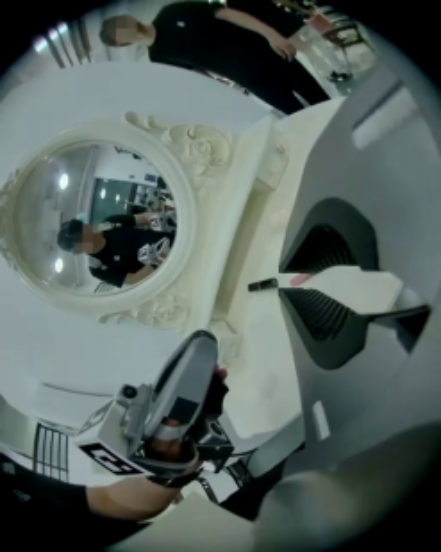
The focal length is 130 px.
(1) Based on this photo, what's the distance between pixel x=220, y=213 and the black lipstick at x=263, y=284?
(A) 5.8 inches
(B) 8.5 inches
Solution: B
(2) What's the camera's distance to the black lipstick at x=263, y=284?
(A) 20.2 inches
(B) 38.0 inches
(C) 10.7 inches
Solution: C
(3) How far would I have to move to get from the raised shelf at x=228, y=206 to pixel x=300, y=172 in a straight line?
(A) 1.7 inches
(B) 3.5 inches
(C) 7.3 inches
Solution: C
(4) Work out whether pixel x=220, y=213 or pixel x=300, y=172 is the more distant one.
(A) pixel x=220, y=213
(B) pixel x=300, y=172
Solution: A
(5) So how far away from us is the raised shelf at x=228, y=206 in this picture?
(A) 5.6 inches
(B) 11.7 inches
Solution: B
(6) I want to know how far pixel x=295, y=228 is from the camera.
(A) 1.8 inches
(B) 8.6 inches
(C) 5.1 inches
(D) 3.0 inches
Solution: D
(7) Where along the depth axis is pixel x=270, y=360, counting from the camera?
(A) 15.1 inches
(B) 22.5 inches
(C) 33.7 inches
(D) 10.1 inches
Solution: D
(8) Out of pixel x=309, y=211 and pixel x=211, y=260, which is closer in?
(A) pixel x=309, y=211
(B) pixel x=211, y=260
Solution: A
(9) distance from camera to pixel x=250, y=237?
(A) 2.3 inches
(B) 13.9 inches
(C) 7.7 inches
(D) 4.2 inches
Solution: B
